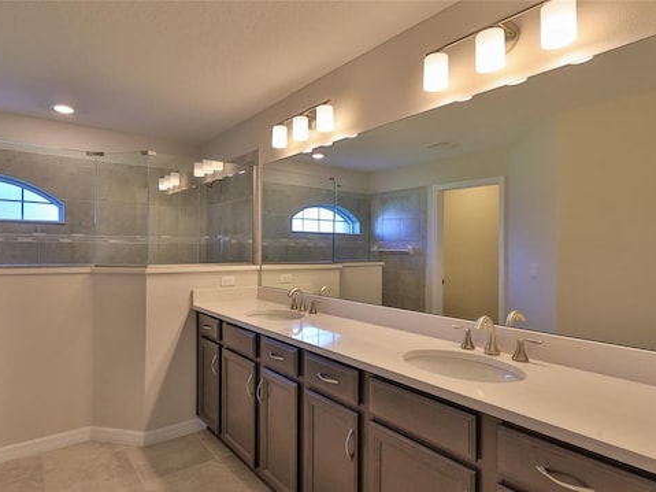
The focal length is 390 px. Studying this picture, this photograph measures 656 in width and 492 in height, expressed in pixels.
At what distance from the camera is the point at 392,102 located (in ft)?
7.16

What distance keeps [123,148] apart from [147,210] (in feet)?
3.69

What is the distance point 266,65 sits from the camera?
2.39m

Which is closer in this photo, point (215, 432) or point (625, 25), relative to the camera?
point (625, 25)

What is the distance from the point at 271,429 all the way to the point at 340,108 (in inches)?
75.8

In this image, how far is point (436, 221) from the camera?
2.04 meters

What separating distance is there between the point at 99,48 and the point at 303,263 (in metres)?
1.89

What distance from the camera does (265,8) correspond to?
1831 millimetres

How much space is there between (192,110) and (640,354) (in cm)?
312

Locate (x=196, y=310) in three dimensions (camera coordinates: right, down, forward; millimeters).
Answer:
(-956, 464, 2728)

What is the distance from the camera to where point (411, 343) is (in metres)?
1.81

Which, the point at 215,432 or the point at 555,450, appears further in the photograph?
the point at 215,432

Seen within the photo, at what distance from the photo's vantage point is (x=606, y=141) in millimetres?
1439

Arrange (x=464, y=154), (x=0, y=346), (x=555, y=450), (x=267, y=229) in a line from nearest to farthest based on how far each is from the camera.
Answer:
(x=555, y=450) → (x=464, y=154) → (x=0, y=346) → (x=267, y=229)

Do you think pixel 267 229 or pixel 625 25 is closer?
pixel 625 25

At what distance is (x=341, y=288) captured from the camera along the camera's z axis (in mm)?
2564

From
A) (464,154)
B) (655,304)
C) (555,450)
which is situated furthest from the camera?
(464,154)

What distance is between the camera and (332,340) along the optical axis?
71.3 inches

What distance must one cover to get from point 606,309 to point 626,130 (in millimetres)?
599

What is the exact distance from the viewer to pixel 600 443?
3.04ft

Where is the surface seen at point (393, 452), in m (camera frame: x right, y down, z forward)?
(0.22, 0.72, 1.40)

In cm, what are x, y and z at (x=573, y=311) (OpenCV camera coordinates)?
(89, 24, 154)

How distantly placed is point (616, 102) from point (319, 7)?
4.17ft
